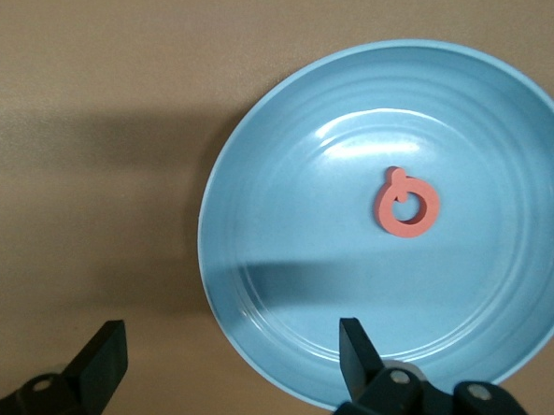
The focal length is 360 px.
Prompt: Gripper pointing at the blue plate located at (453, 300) with under 5 centimetres of offset from its axis? True or false?
Response: False.

Prompt: How far forward along the approach axis does the blue plate sit relative to the gripper's fingertips? [cm] Roughly is fine. Spell it out.
Response: Four centimetres.

